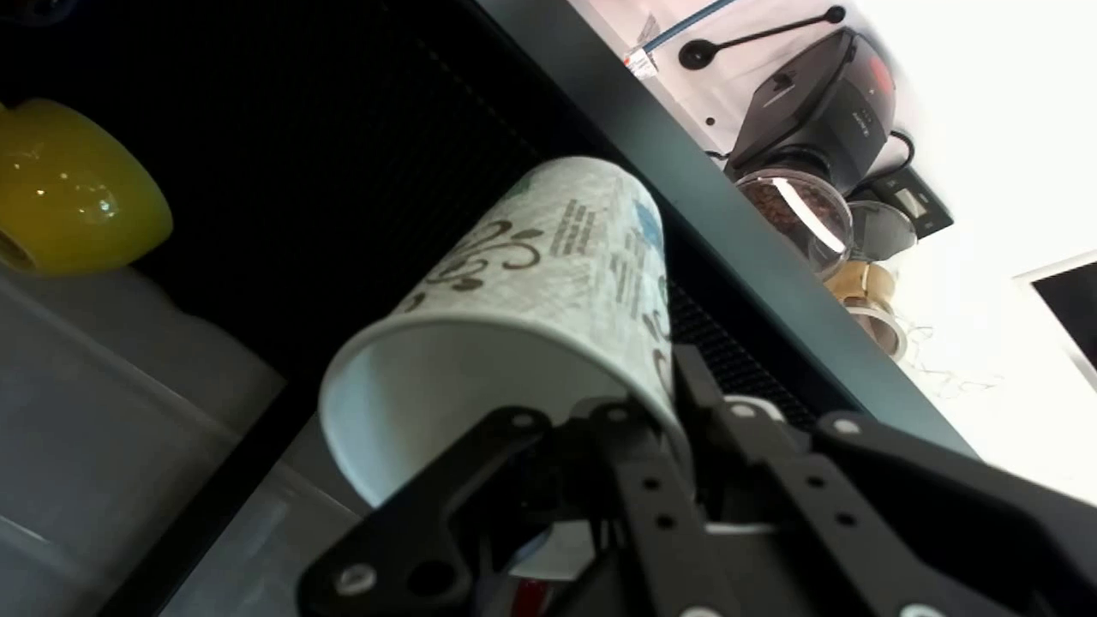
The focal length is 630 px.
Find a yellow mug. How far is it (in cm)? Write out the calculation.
Pixel: (77, 188)
Edge pixels: (86, 116), (86, 272)
Size in the image = 272 − 116 = 156 px
Actual size ≈ 8.2 cm
Depth = focal length × actual size / size in the image = 630 × 8.2 / 156 = 33.1 cm
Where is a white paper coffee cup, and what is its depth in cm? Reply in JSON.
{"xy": [549, 265], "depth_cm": 14.9}
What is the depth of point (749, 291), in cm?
24.5
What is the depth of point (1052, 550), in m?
0.091
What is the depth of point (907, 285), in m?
0.998
